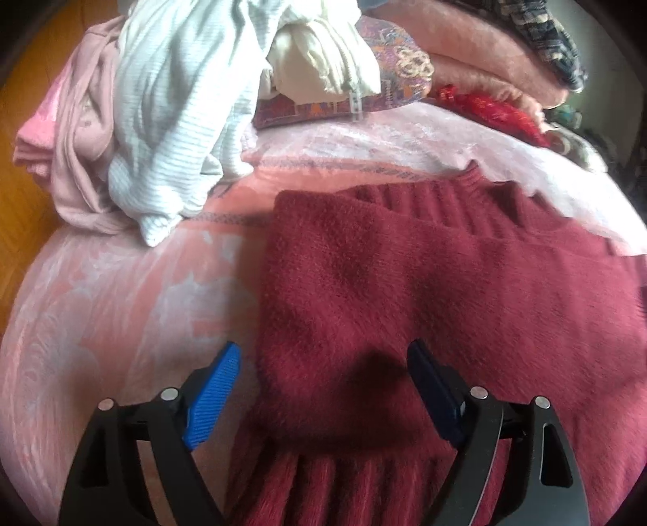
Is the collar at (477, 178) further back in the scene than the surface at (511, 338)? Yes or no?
yes
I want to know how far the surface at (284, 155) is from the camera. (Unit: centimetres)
Approximately 28.9cm.
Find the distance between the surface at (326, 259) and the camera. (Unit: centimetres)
The surface at (326, 259) sits about 15.3cm away.
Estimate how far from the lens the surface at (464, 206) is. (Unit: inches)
It's roughly 7.7in from the lens.
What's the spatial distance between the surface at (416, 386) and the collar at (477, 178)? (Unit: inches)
It comes to 9.2in.
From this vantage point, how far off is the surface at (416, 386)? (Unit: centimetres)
Close to 9.3cm.
